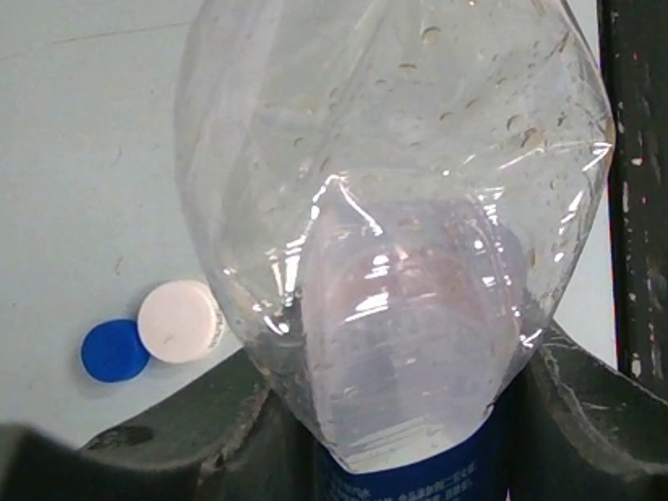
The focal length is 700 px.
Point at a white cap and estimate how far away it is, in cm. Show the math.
Location: (179, 312)
Opposite edges: (160, 286), (196, 359)
Apparent size = sqrt((196 - 160)^2 + (359 - 286)^2) = 81 px
Actual size: about 3.9 cm
Distance = focal length * actual size / apparent size = 700 * 3.9 / 81 = 33.7 cm
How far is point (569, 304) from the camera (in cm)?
32.7
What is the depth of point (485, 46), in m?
0.087
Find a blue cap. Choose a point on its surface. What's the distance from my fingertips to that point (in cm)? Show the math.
Where the fingertips would meet: at (418, 298), depth: about 14.9 cm
Blue cap: at (112, 351), depth: about 33.5 cm
Ahead = object depth - fingertip depth = 33.5 - 14.9 = 18.6 cm
Right of the fingertips: about -15.0 cm
Down from the fingertips: about 4.8 cm
Total distance = sqrt(ahead^2 + right^2 + down^2) = sqrt(18.6^2 + (-15.0)^2 + 4.8^2) = 24.4 cm
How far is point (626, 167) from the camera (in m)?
0.328
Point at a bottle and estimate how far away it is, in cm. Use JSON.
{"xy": [393, 109], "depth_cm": 8.4}
